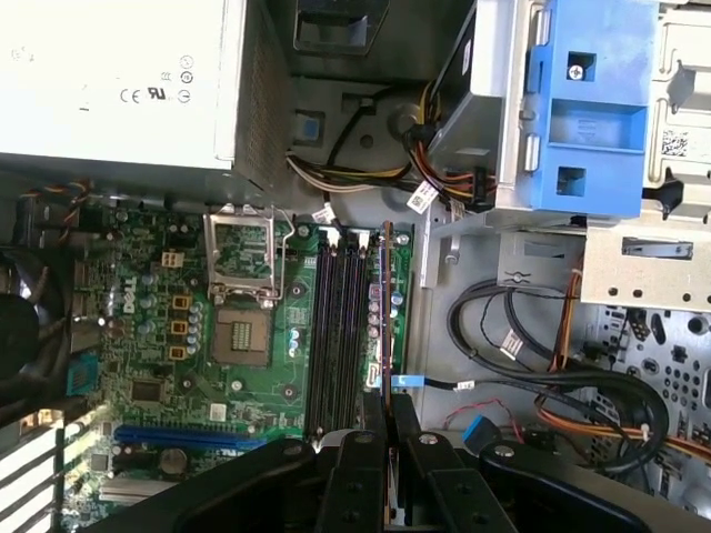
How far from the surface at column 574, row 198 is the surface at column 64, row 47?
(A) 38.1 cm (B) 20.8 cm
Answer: B
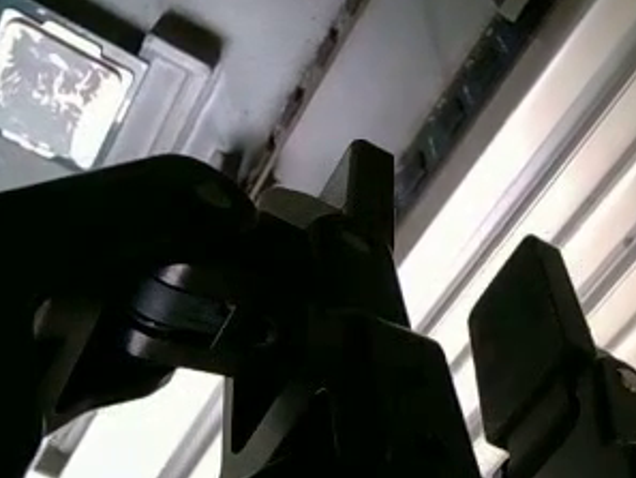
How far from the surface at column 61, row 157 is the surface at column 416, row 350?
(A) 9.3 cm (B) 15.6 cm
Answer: B
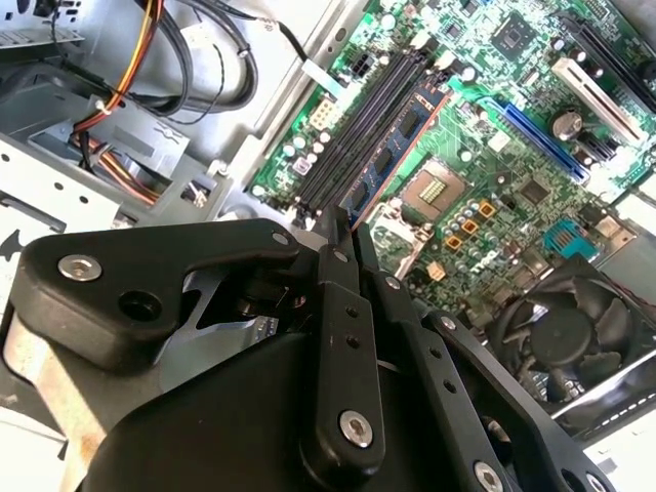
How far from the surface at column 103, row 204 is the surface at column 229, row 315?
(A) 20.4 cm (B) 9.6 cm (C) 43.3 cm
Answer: B
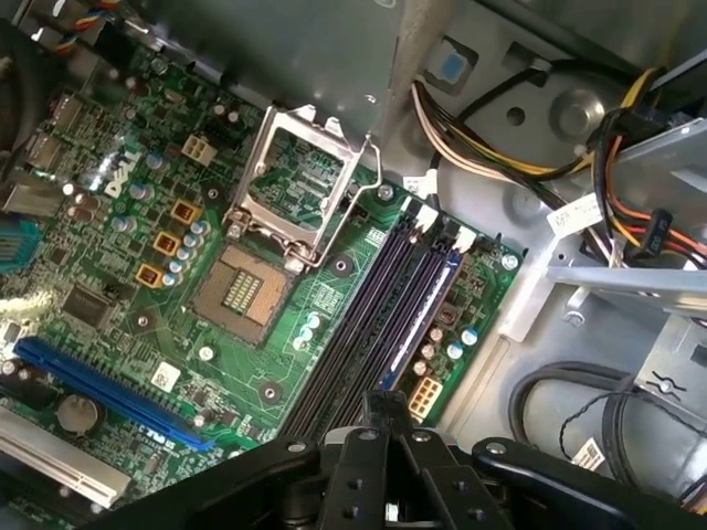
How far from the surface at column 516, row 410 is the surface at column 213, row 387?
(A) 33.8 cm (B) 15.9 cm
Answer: B
